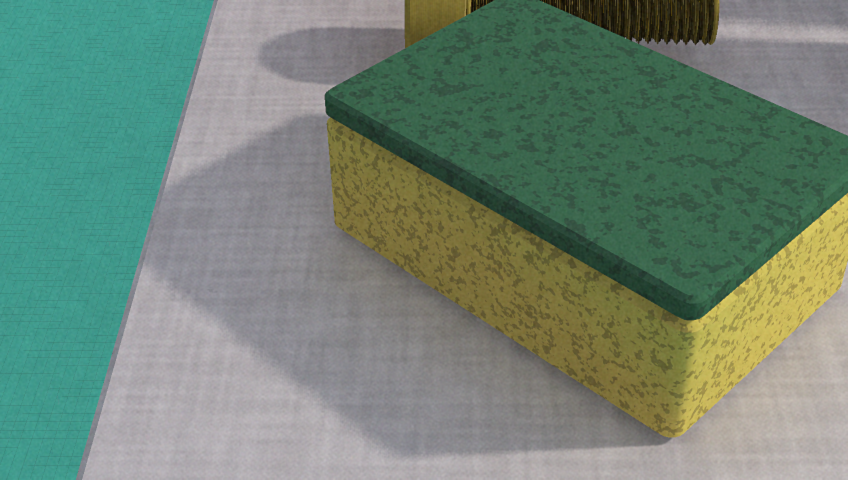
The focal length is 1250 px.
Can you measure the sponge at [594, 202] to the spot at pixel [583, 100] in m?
0.035 meters
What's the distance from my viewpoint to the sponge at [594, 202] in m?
0.239 meters
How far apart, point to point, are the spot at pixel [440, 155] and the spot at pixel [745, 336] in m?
0.069 meters
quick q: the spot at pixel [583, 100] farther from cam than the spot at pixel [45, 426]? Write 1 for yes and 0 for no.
0
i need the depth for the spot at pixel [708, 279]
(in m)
0.222 meters
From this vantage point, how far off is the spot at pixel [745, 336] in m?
0.242 meters
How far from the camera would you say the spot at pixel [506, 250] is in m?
0.249 meters
